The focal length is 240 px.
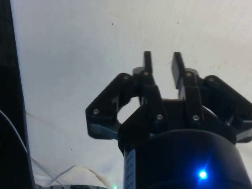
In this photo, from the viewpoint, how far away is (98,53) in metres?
0.472

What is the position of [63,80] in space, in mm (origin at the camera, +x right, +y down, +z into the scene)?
(-137, -40, 521)

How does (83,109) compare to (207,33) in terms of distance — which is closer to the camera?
(207,33)

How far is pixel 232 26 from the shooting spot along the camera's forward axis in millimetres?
424

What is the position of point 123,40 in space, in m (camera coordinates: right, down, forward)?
(-0.005, -0.110, 0.451)

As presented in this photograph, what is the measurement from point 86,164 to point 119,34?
0.446 m

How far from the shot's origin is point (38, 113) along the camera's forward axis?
59.4cm

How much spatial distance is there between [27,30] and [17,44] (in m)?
0.039

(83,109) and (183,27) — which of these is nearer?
(183,27)

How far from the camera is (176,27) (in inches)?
16.92

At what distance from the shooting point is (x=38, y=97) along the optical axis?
559mm

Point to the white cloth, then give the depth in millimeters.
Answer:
[79,59], 484 millimeters

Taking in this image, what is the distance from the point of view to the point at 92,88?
534 millimetres

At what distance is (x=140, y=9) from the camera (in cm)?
41.1

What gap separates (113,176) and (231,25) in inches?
21.35

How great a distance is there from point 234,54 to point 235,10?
8.9 cm

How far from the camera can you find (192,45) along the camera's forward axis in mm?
452

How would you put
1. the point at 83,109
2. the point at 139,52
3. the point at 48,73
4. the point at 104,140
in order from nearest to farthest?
the point at 139,52
the point at 48,73
the point at 83,109
the point at 104,140
